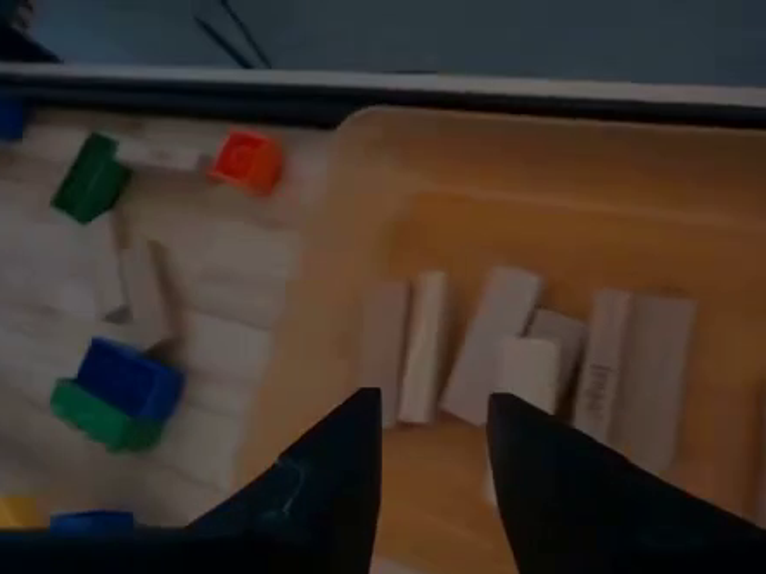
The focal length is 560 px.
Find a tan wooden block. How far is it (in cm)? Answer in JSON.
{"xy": [510, 293], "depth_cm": 26.6}
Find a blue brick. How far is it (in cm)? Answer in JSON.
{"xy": [134, 382], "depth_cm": 32.9}
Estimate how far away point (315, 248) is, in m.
0.30
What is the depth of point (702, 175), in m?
0.24
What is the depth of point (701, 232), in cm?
25.7
